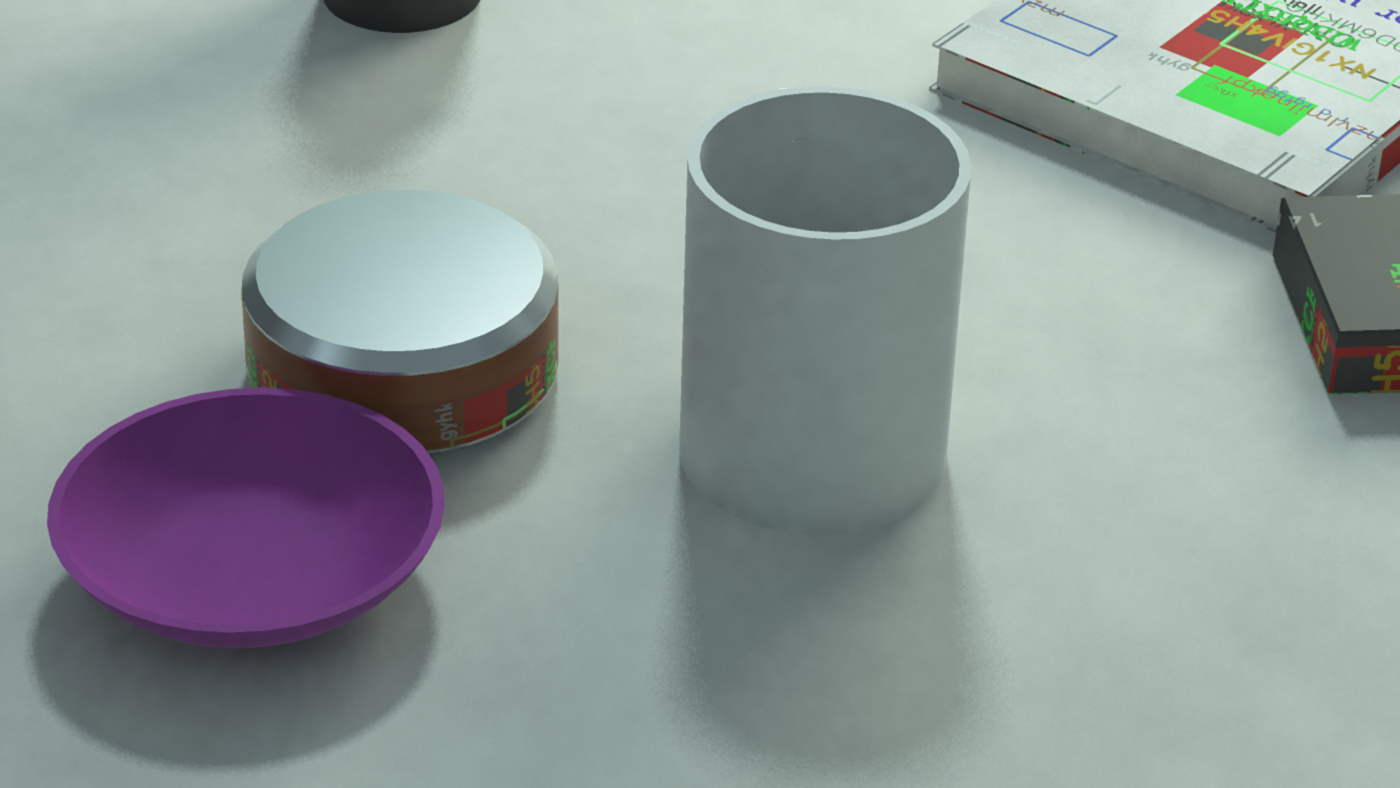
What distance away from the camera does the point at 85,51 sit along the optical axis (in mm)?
1074

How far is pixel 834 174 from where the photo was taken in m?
0.903

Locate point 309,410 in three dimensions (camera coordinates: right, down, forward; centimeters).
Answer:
(-10.2, 0.4, 89.2)

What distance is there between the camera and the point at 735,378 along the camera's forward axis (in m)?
0.868

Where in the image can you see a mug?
(821, 314)

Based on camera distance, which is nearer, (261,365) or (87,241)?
(261,365)

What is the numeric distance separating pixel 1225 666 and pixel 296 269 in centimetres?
26.8

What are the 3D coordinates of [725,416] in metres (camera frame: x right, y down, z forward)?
(0.007, 0.006, 0.878)

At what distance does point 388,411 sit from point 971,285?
0.185m

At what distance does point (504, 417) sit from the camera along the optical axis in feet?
2.990

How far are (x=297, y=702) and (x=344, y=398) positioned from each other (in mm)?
98

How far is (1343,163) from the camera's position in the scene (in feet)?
3.310

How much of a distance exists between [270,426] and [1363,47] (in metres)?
0.379

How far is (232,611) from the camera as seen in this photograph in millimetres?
851

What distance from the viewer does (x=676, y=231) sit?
1.001 m

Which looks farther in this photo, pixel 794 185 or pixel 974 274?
pixel 974 274

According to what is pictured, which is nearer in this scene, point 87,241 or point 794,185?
point 794,185

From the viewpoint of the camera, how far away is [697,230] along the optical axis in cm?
85.8

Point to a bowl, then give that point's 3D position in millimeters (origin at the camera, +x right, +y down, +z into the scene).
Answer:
(246, 515), at (-117, 31, 882)
